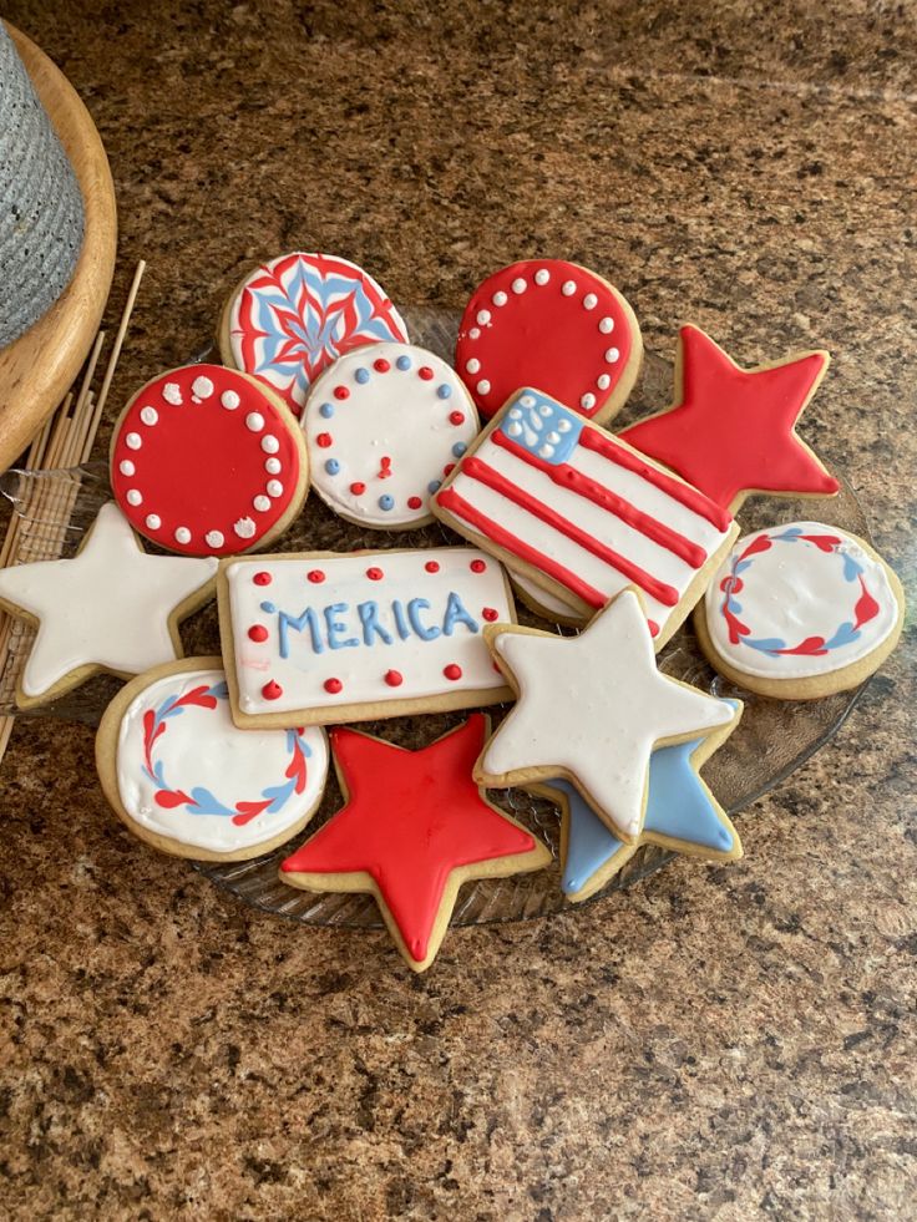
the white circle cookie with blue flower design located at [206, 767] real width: 3.0 inches.
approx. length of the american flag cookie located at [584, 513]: 3.6 inches.
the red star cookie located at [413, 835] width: 2.8 inches.
